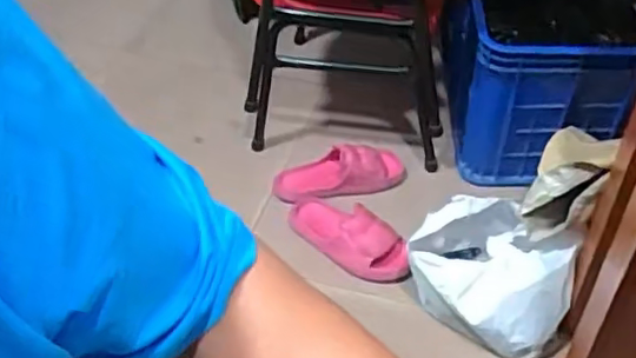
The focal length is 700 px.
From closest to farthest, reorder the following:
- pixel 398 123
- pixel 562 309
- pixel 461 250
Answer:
pixel 562 309 → pixel 461 250 → pixel 398 123

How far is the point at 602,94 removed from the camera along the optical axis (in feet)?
3.642

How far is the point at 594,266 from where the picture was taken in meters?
0.918

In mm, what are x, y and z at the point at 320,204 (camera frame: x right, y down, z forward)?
(6, 45, 1229)

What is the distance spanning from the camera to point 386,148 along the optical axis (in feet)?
4.449

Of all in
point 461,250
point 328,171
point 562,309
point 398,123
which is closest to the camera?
point 562,309

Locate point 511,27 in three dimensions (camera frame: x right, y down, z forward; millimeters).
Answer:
(339, -264, 1203)

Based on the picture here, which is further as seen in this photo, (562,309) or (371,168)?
(371,168)

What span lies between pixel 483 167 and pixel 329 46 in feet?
1.631

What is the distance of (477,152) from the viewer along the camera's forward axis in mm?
1254

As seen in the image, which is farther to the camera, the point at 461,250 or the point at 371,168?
the point at 371,168

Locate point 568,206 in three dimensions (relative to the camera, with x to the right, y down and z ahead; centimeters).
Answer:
(35.8, 4.0, 98.3)

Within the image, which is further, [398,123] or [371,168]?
[398,123]

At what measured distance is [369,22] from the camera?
3.742 ft

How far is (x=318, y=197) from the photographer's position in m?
1.259

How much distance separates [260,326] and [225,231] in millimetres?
51

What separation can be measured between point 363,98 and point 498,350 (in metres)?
0.692

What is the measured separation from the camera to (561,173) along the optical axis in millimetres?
944

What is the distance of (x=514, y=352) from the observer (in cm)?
99.9

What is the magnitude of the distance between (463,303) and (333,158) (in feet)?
1.312

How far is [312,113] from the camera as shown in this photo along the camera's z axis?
1460 mm

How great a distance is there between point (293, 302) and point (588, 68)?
0.885 m

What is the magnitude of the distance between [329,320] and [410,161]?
103.2cm
